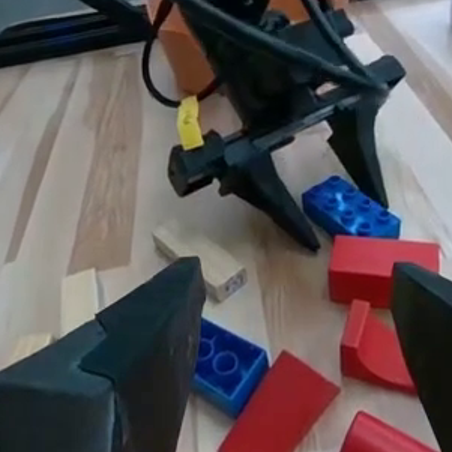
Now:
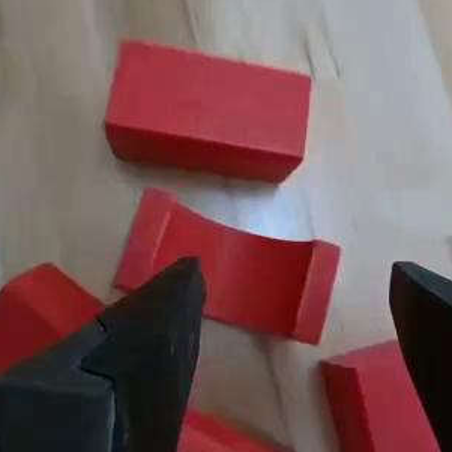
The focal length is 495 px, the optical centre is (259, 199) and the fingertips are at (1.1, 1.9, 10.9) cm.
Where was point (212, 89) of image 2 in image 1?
[382, 252]
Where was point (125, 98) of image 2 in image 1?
[338, 259]
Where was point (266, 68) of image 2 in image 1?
[409, 241]
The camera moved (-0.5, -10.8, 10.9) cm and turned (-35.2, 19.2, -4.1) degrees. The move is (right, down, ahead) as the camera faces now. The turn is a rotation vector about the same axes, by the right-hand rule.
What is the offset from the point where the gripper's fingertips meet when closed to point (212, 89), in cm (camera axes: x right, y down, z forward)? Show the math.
In image 1: (382, 252)
Lens distortion: small
With the camera's turn undone = (382, 252) rotated by (35.2, -19.2, 4.1) degrees = (221, -73)
Parallax in y = -73 - 89 = -162 px
Pixels from centre = -73 - 199 = -272 px
Depth = (focal length · move down - pixels from centre · move ahead) / parallax = (495 · (-10.8) - (-272) · 10.9) / (-162) = (-5346 - (-2964.8)) / (-162) = -2381.2 / (-162) = 14.7 cm
Right of the camera = (x - centre x) · depth / focal length = (212 - 259) · 14.7 / 495 = -1.4 cm
Down from the camera = (y - centre y) · depth / focal length = (89 - 199) · 14.7 / 495 = -3.3 cm
From the fingertips = (right, down, depth) - fingertips = (-1.4, -3.3, 14.7) - (1.1, 1.9, 10.9) = (-2.5, -5.2, 3.8) cm
Would closing now pinch that exact spot? no
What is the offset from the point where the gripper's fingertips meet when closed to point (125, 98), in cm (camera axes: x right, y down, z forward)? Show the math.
In image 1: (338, 259)
Lens distortion: small
With the camera's turn undone = (338, 259) rotated by (35.2, -19.2, 4.1) degrees = (171, -71)
Parallax in y = -71 - 98 = -169 px
Pixels from centre = -71 - 199 = -270 px
Depth = (focal length · move down - pixels from centre · move ahead) / parallax = (495 · (-10.8) - (-270) · 10.9) / (-169) = (-5346 - (-2943)) / (-169) = -2403 / (-169) = 14.2 cm
Right of the camera = (x - centre x) · depth / focal length = (125 - 259) · 14.2 / 495 = -3.8 cm
Down from the camera = (y - centre y) · depth / focal length = (98 - 199) · 14.2 / 495 = -2.9 cm
From the fingertips = (right, down, depth) - fingertips = (-3.8, -2.9, 14.2) - (1.1, 1.9, 10.9) = (-4.9, -4.8, 3.3) cm
Would closing now pinch that exact spot? no
